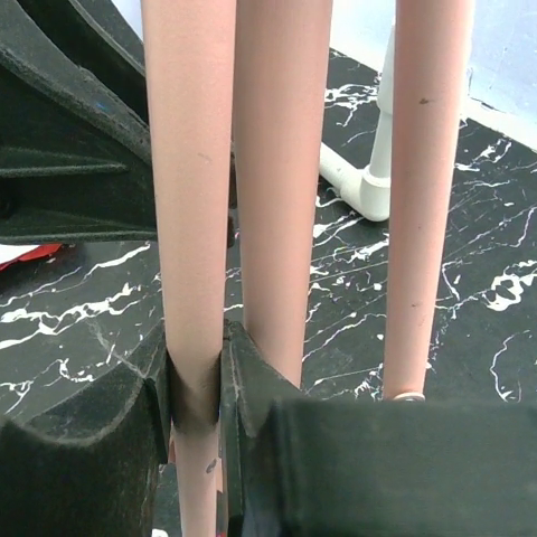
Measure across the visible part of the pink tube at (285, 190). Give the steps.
Physical size: about 1.8 cm
Endpoints: (237, 187), (315, 192)
Size in pixels = sqrt((315 - 237)^2 + (192 - 187)^2) = 78 px
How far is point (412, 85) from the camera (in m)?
0.100
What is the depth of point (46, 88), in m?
0.113
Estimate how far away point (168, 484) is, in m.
0.300
